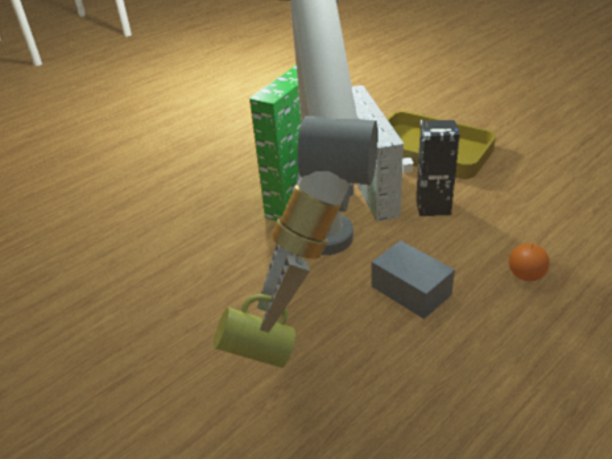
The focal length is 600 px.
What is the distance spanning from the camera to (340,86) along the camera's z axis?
856mm

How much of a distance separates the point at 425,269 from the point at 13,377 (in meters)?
0.779

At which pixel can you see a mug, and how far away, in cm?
(251,338), 90.1 cm

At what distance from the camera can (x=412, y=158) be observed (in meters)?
1.561

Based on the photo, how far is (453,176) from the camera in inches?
52.24

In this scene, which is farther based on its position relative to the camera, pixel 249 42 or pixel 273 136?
pixel 249 42

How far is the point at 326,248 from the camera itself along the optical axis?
1293mm

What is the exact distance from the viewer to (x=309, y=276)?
1260 millimetres

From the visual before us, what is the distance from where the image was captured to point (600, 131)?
1.655m

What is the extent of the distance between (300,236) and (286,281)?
6.6 cm

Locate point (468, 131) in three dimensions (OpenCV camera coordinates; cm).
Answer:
(44.6, -26.9, 163.8)

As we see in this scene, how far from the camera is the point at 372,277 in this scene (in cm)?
120.3

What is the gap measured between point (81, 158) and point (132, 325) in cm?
71.0

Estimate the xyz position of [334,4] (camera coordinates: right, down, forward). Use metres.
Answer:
(0.044, -0.346, 0.929)

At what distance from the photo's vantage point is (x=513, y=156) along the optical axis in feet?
5.184

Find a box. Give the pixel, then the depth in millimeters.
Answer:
(437, 166), 1314 millimeters

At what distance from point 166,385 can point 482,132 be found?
105.7 centimetres
